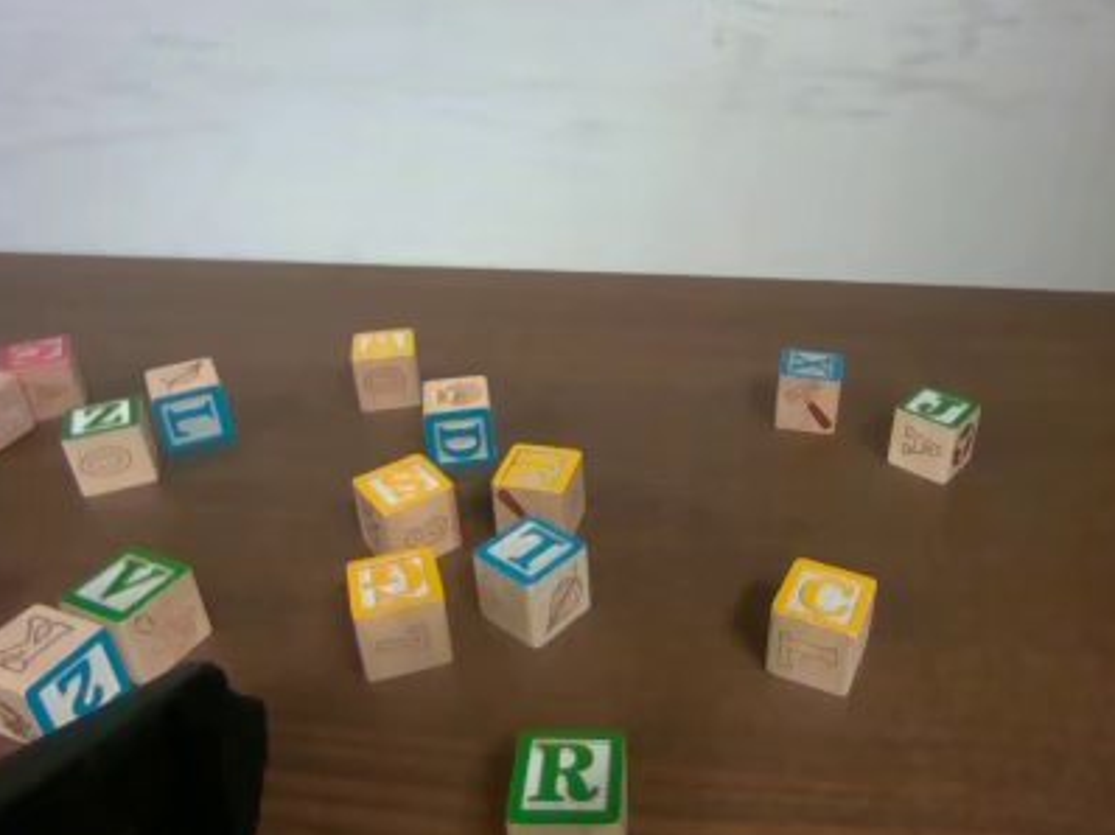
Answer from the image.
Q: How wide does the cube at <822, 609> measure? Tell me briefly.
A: The true width of the cube at <822, 609> is 3.1 centimeters.
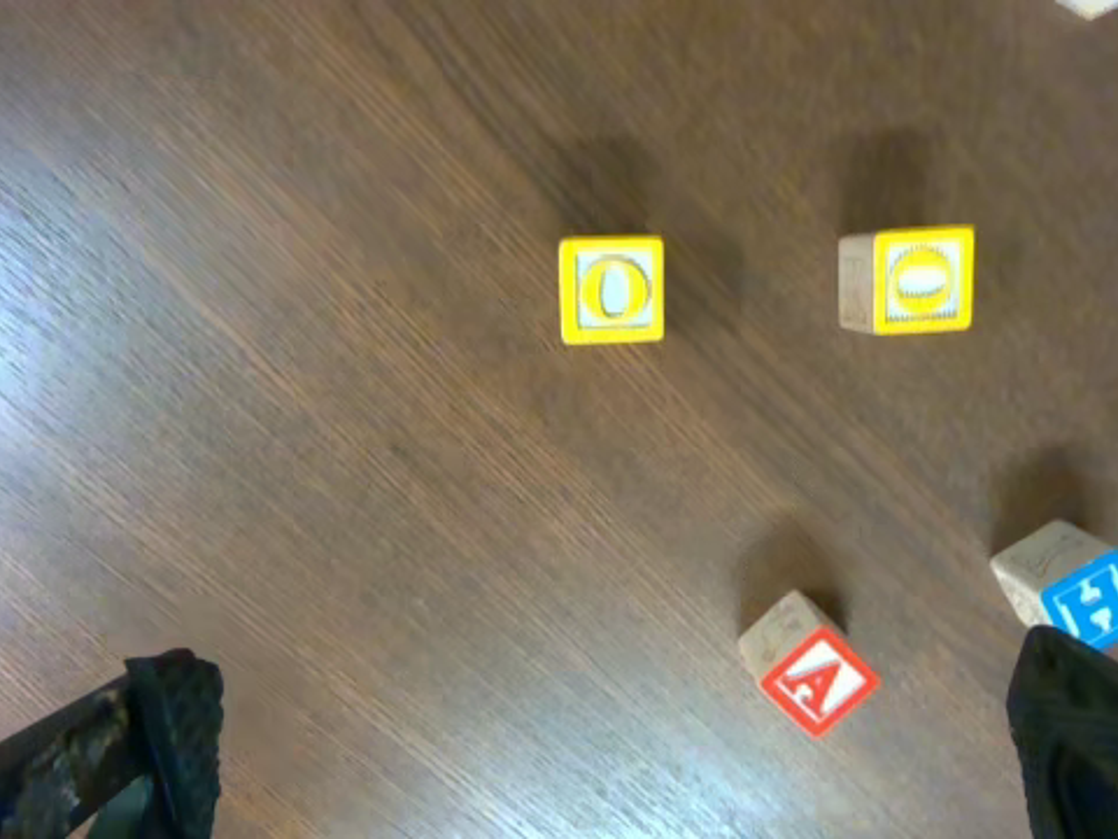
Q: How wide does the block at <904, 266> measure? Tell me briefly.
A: The true width of the block at <904, 266> is 3.9 centimeters.
